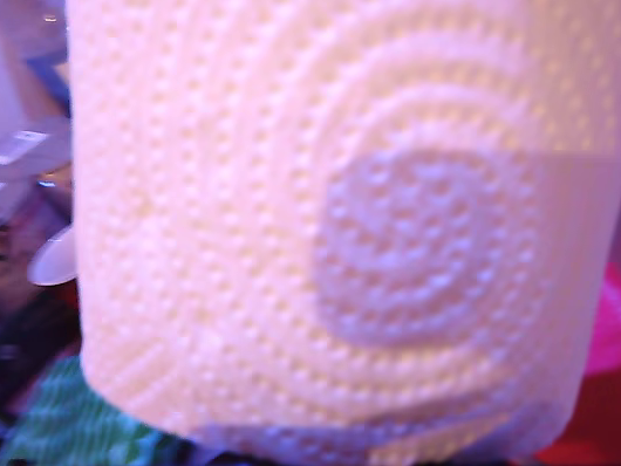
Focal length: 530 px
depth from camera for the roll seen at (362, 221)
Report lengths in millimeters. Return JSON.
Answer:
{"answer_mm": 65}
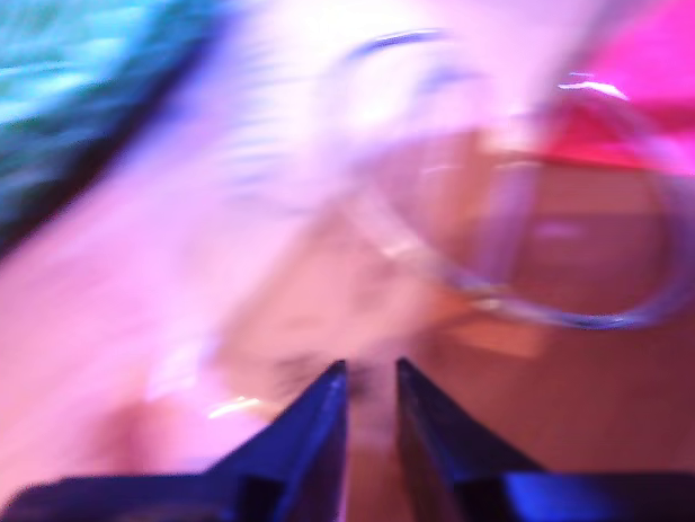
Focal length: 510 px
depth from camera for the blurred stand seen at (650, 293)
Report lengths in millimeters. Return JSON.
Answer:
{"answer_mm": 166}
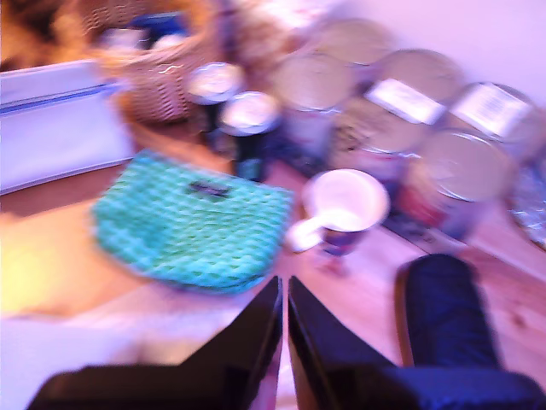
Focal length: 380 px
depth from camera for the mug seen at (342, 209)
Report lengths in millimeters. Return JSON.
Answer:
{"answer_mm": 426}
